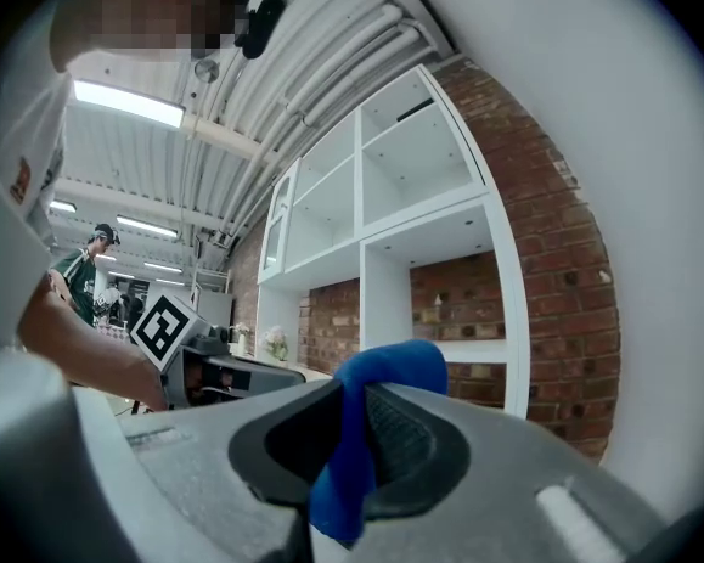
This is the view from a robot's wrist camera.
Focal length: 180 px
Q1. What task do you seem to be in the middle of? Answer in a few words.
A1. Holding a cloth, perhaps to wipe something

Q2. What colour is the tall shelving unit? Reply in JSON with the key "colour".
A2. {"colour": "white"}

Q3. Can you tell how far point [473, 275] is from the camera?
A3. 20 inches.

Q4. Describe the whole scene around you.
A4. You are in an indoor room with a brick wall, a ceiling with exposed pipes and bright strip lights. A tall shelving unit stands against the wall, with flowers in a vase near it. A person is close by on the left, next to a device with a black and white marker, and another person stands further back.

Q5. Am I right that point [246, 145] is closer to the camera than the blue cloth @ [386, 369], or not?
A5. Nope.

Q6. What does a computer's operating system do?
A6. It manages the computer's hardware and lets other programs run on it.

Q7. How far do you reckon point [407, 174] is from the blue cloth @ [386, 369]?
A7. 27 inches.

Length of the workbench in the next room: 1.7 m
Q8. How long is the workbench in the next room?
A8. The workbench in the next room is 1.7 m long.

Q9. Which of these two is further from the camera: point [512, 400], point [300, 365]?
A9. Point [300, 365].

